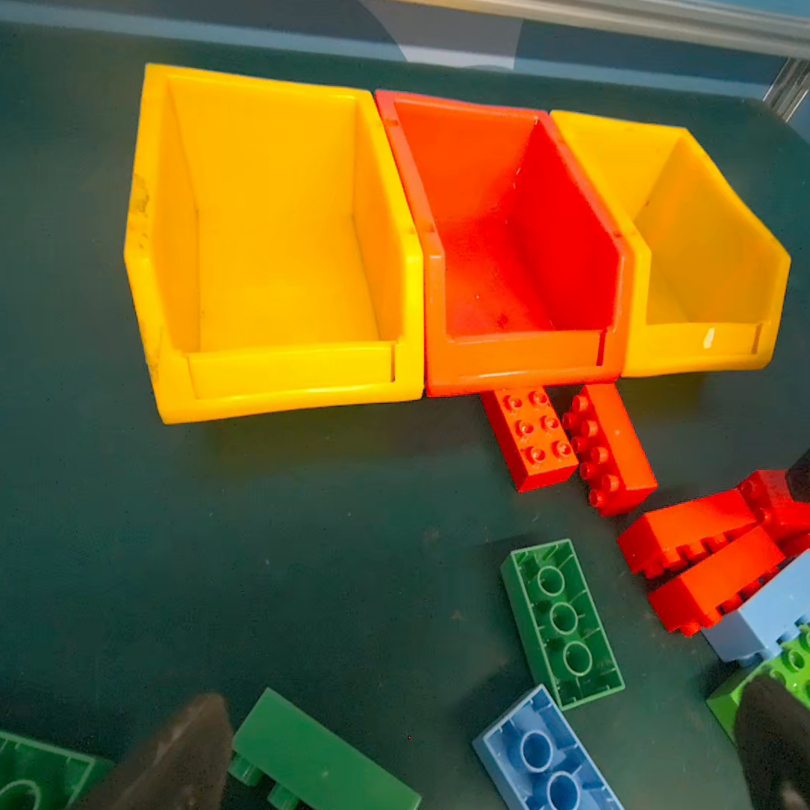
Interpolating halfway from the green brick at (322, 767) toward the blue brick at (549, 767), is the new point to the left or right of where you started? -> right
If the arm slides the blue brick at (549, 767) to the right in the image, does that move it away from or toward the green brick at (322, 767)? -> away from
